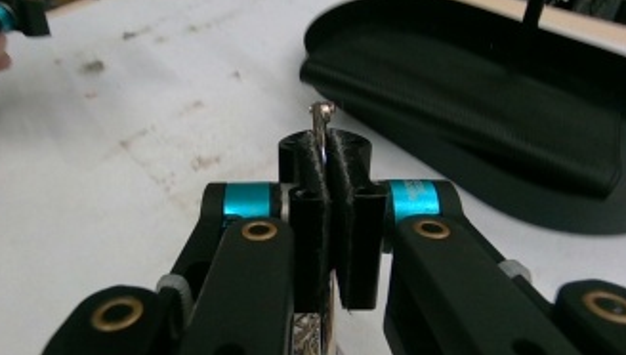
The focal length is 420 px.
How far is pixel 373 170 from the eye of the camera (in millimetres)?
279

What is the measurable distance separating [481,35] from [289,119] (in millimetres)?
185

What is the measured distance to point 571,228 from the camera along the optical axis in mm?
229

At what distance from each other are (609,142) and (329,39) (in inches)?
9.42

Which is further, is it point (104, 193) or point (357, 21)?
point (357, 21)

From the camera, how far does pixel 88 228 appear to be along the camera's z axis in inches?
10.19

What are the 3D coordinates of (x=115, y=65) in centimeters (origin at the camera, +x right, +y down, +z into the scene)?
(-19.9, -11.3, 40.8)

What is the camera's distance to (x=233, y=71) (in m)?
0.382

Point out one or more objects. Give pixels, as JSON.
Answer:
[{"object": "ring", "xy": [321, 115]}]

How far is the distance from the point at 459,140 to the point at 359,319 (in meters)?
0.115

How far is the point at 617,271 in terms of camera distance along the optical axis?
21.7 centimetres

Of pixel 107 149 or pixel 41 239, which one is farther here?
pixel 107 149

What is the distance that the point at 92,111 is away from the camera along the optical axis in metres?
0.354

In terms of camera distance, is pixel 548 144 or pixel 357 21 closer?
pixel 548 144

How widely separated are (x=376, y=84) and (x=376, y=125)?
0.045 metres

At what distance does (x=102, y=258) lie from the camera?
24.1cm

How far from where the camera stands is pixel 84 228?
0.259 metres

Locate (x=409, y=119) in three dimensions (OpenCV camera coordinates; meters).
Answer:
(0.057, -0.034, 0.251)
